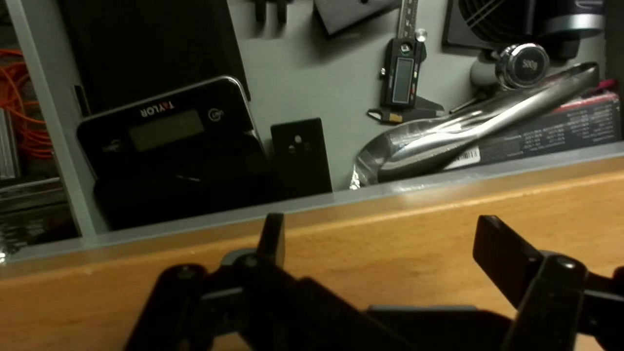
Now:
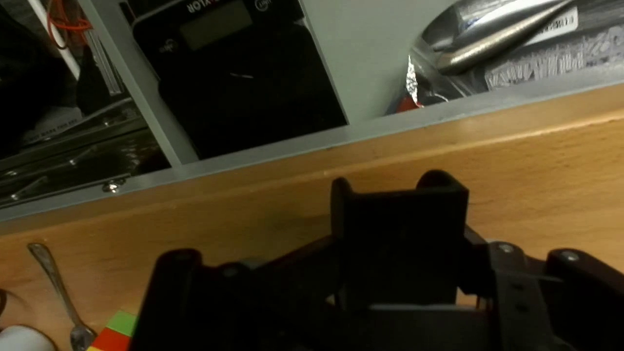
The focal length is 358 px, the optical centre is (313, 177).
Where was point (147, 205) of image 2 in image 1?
[51, 269]
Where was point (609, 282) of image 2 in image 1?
on the gripper
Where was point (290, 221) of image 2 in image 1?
hidden
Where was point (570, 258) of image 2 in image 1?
on the gripper
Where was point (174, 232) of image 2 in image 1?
[80, 305]
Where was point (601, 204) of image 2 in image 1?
hidden
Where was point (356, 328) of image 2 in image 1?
on the gripper
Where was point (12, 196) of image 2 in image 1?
out of view
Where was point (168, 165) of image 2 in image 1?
[79, 237]
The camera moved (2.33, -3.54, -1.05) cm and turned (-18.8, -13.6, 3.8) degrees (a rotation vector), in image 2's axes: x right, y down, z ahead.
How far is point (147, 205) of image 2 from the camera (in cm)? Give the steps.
Match in image 1: (51, 269)
Lens distortion: small
Without the rotation = (51, 269) rotated by (18.8, 13.6, -3.8) degrees = (172, 157)
Shift in y = 157 - 205 = -48 px
Pixels from centre = 157 - 177 = -20 px
Depth = (focal length * move down - pixels from centre * move ahead) / shift = (358 * (-3.54) - (-20) * (-1.05)) / (-48) = (-1267.32 - 21) / (-48) = -1288.32 / (-48) = 26.8 cm
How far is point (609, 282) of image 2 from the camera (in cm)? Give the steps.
Match in image 1: it moves with the camera, so can't triangulate
Depth by eye ~ 10.4 cm
